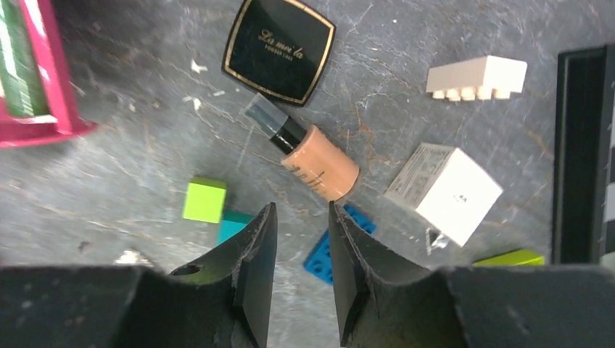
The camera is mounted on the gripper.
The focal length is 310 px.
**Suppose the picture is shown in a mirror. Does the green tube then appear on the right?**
yes

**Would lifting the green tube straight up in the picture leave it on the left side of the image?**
yes

